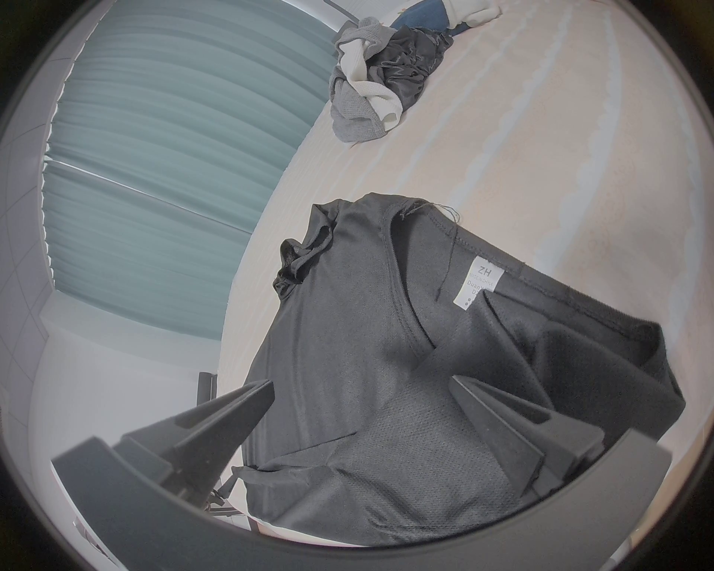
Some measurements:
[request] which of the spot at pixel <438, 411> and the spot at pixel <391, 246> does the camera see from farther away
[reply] The spot at pixel <391, 246> is more distant.
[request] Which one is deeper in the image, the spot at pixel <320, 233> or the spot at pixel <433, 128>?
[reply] My answer is the spot at pixel <320, 233>.
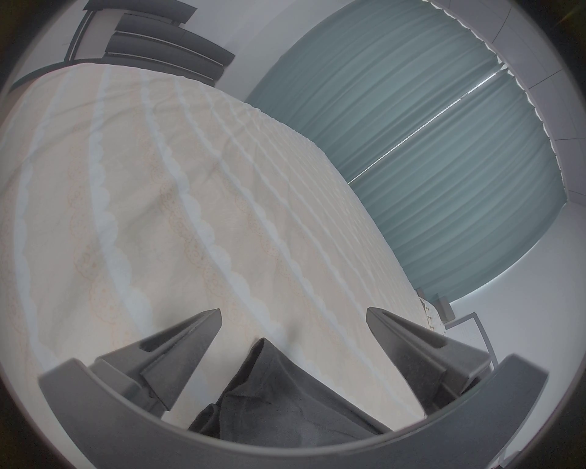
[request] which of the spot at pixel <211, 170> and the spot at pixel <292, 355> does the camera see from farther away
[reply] The spot at pixel <211, 170> is more distant.
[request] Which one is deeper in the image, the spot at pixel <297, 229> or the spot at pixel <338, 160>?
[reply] My answer is the spot at pixel <338, 160>.
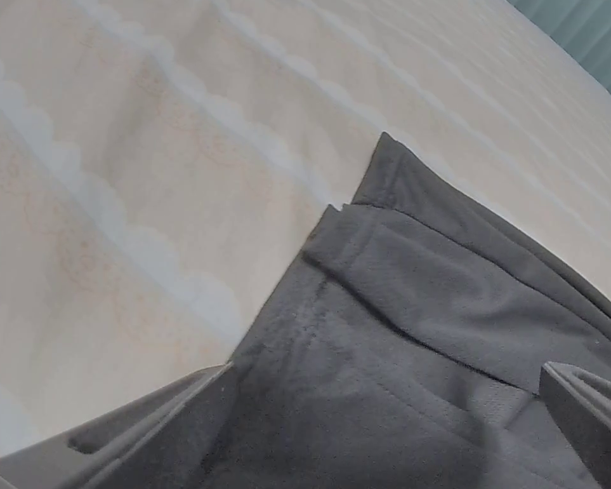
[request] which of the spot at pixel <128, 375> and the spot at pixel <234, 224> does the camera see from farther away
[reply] The spot at pixel <234, 224> is more distant.
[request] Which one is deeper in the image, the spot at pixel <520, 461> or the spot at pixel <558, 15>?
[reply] My answer is the spot at pixel <558, 15>.
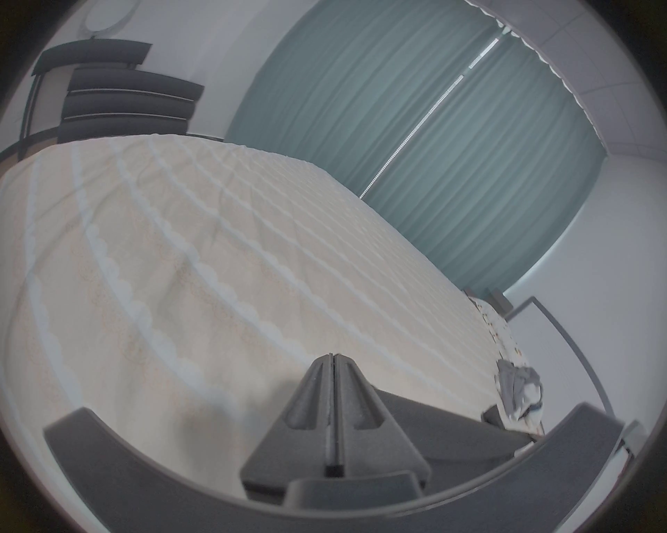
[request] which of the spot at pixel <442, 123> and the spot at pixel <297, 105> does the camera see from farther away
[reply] The spot at pixel <297, 105> is more distant.
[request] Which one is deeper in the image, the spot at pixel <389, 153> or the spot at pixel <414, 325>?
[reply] My answer is the spot at pixel <389, 153>.
